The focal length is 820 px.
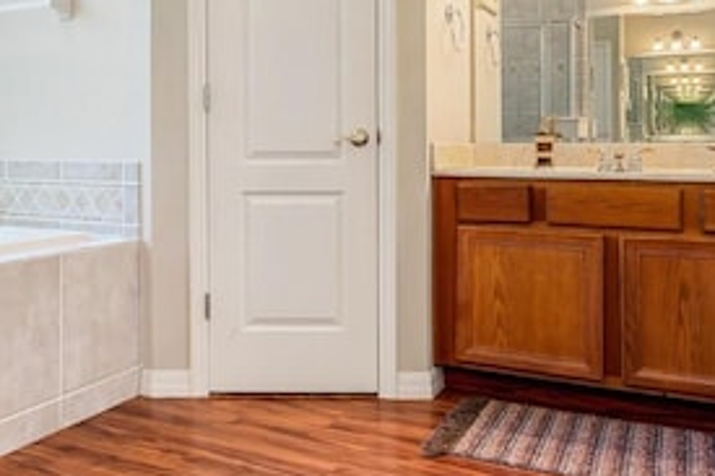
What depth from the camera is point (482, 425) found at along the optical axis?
2730 mm

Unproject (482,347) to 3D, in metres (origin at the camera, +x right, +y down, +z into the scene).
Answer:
(0.41, 0.36, 2.97)

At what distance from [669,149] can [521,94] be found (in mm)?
571

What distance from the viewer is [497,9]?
3.36 m

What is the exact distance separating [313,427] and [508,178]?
1051mm

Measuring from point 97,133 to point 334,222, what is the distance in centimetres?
92

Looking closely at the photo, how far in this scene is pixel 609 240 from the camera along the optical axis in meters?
2.82

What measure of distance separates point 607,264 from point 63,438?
70.9 inches

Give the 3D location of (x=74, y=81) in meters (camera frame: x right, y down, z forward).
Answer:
(-1.06, -0.58, 2.91)

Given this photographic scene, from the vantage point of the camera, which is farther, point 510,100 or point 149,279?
point 510,100

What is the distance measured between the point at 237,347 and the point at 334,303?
0.37 meters

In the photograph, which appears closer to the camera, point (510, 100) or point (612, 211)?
point (612, 211)

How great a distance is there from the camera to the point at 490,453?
2.49 meters

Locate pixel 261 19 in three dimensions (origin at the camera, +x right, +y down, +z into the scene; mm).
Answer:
(-338, -765, 2783)

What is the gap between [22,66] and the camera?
300cm

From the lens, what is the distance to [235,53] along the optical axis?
9.15 feet

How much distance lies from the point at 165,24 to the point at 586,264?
1.63 metres

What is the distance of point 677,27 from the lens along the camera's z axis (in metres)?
3.14

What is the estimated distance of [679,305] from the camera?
2.76 m

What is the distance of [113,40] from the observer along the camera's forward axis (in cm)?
281
